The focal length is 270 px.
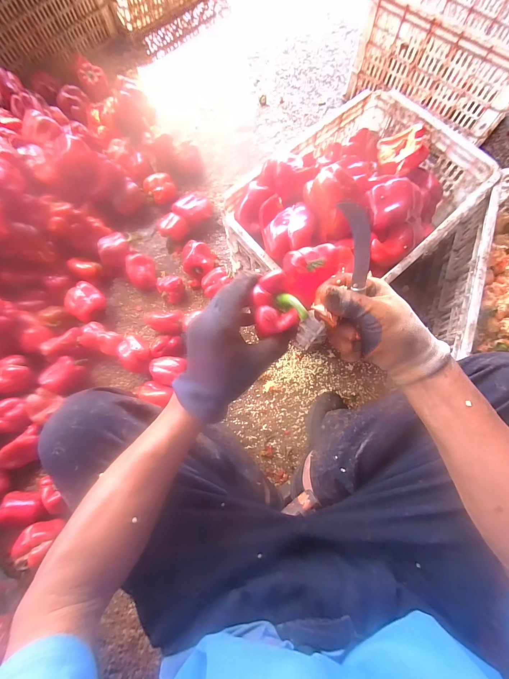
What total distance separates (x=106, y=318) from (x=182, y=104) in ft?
2.586

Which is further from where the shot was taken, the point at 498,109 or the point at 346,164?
the point at 498,109

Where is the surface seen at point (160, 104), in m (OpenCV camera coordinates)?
(-0.322, -0.807, 0.943)

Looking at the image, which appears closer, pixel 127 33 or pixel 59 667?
pixel 59 667

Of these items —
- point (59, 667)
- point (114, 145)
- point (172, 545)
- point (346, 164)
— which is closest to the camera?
point (59, 667)

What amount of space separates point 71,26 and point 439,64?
120.9 cm

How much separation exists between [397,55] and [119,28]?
103.8 centimetres

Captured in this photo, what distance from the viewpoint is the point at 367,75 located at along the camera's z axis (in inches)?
33.08

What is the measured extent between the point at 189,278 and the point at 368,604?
29.91 inches

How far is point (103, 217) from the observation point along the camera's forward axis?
77.9 cm

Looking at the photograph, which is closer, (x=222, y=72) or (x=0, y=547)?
(x=0, y=547)

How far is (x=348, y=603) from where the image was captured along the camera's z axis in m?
0.329

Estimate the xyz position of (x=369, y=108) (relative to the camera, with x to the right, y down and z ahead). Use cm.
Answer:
(26.9, -54.0, 64.1)

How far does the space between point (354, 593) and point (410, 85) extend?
3.848 ft

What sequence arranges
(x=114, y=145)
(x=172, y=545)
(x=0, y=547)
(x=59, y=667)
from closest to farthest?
(x=59, y=667) → (x=172, y=545) → (x=0, y=547) → (x=114, y=145)

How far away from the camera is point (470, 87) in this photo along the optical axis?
0.702 m

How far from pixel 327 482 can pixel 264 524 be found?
0.219 metres

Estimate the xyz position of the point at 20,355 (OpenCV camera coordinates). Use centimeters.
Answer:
(-64.1, 4.5, 75.3)

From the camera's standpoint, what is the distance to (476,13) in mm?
773

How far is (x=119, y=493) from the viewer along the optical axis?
0.286 m

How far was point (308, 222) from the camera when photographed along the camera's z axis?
483mm

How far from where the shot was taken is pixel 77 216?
2.417 feet

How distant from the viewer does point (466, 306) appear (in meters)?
0.517
